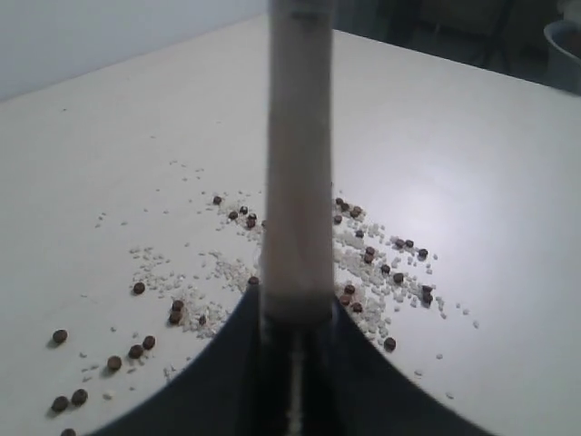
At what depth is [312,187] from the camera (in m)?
0.08

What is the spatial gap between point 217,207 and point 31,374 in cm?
19.1

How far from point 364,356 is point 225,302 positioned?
24.3cm

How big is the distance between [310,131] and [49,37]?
0.56m

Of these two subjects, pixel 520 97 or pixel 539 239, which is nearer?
pixel 539 239

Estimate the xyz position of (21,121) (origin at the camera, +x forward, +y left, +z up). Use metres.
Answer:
(0.477, 0.282, 0.080)

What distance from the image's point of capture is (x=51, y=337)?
0.898 feet

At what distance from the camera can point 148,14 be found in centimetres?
66.2

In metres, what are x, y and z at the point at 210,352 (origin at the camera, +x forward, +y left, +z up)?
(0.082, 0.014, -0.028)

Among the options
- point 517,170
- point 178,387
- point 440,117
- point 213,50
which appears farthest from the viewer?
point 213,50

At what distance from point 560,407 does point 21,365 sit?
32.5 cm

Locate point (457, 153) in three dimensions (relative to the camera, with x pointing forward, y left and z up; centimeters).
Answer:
(55.3, -20.7, 5.4)

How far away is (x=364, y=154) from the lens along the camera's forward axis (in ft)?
1.70

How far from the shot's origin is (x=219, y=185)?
0.43m

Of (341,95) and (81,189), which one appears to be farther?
(341,95)

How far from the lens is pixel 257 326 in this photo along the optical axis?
92 mm

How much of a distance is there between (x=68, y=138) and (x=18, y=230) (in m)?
0.15

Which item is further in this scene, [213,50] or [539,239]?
[213,50]

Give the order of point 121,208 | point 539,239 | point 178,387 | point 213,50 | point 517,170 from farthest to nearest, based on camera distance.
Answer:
point 213,50
point 517,170
point 539,239
point 121,208
point 178,387

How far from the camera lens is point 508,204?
47.0 cm

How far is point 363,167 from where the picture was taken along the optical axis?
19.49 inches

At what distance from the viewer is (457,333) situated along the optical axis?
1.045 feet

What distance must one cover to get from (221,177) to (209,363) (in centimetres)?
37.0
